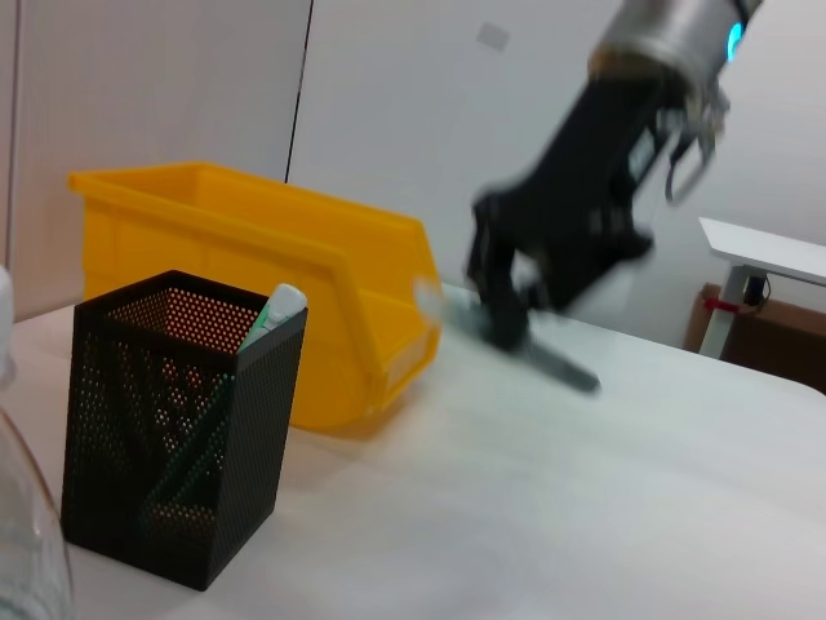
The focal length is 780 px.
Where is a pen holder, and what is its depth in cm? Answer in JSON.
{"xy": [176, 433], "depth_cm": 31.2}
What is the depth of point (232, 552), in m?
0.351
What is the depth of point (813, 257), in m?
2.142
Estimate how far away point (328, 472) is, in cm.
44.0
